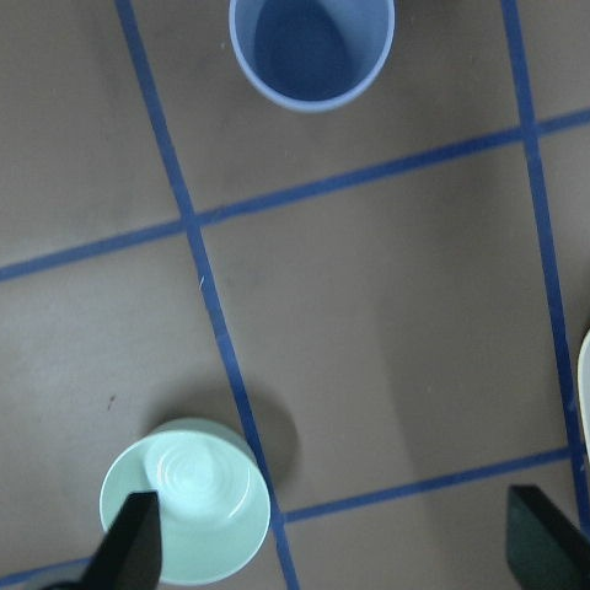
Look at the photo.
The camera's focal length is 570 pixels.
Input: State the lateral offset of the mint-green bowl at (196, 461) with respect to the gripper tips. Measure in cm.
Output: 8.3 centimeters left
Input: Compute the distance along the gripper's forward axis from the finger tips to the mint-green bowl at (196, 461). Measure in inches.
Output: 10.5 inches
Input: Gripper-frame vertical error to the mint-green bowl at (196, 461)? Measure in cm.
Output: 9.9 centimeters down
